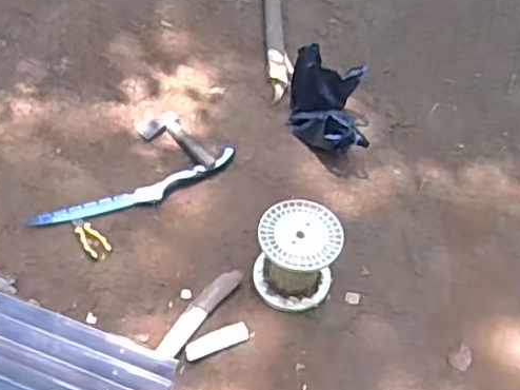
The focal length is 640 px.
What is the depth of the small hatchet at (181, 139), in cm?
183.1
